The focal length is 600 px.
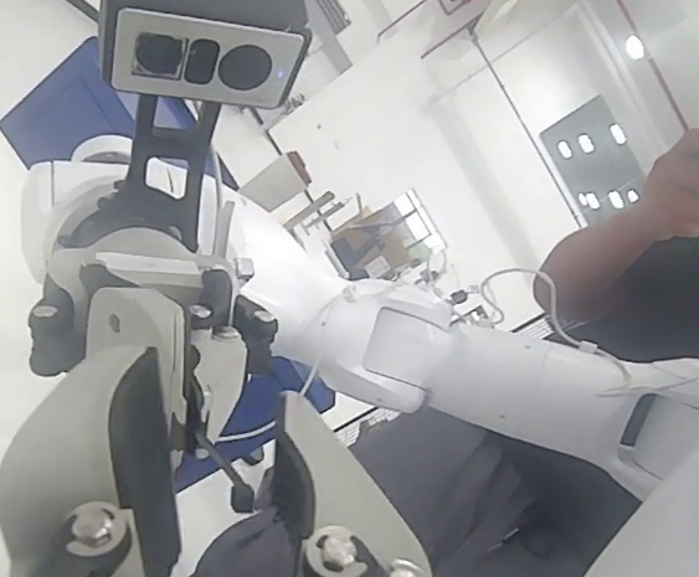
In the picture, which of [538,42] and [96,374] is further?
[538,42]

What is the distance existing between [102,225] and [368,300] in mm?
250

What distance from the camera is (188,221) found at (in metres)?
0.276

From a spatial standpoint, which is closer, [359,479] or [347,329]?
[359,479]

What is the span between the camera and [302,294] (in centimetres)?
43.9

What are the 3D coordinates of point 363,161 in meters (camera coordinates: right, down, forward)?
(0.118, -1.304, 6.753)

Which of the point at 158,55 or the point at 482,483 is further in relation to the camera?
the point at 482,483

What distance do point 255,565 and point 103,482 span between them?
82.6cm

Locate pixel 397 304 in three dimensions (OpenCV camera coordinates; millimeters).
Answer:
(37, 13, 482)

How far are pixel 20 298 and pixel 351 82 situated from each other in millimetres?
6387

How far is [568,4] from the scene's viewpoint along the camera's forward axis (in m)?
6.945

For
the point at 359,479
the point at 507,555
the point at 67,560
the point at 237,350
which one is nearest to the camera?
the point at 67,560

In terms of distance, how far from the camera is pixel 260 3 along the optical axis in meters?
0.209

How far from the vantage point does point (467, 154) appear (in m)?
6.945

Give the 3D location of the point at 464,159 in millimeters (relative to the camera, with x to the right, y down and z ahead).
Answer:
(1177, -1317, 6941)

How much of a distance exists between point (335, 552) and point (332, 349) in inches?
15.03

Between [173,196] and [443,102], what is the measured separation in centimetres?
688.8

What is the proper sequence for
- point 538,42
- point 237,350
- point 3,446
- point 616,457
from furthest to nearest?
point 538,42 > point 616,457 > point 3,446 > point 237,350

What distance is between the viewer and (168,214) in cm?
27.2

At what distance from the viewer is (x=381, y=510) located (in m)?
0.097

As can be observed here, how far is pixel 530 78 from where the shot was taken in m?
7.024

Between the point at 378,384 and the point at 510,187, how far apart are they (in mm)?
6898

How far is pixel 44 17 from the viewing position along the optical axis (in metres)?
3.648
